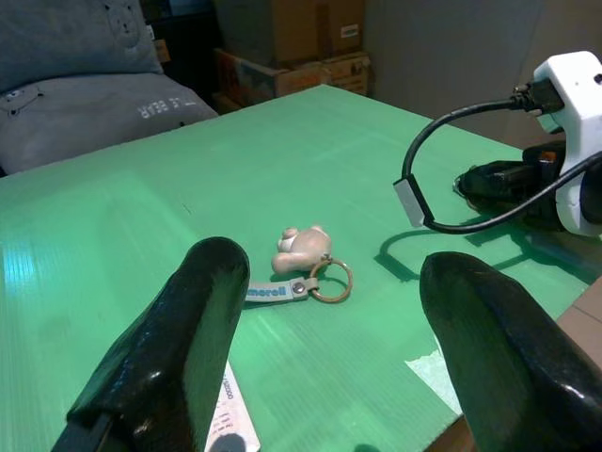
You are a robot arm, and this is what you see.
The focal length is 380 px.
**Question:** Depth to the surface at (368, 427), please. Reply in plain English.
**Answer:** The depth at the surface at (368, 427) is 0.180 m.

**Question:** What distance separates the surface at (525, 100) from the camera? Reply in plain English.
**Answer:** The surface at (525, 100) is at a depth of 0.223 m.

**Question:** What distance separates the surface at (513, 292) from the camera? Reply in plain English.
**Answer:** The surface at (513, 292) lies at roughly 0.073 m from the camera.

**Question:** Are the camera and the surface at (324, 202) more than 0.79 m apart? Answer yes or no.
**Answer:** no

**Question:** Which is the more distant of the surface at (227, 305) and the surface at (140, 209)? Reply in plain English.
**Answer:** From the camera's viewpoint, the farther of the surface at (227, 305) and the surface at (140, 209) is the surface at (140, 209).

